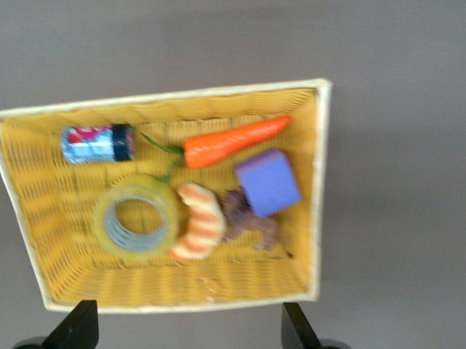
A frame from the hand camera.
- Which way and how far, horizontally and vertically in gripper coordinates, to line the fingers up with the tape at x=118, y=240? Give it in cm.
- Left 11.7 centimetres; down 3.3 centimetres.
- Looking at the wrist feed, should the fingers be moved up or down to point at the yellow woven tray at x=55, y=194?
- Up.
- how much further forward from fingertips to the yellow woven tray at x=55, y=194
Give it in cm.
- 28.9 centimetres.
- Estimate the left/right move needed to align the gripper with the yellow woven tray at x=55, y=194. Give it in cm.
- Left 21.2 centimetres.
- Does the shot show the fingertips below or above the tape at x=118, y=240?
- Below.
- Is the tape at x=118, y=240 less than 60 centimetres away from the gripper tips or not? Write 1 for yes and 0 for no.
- 1
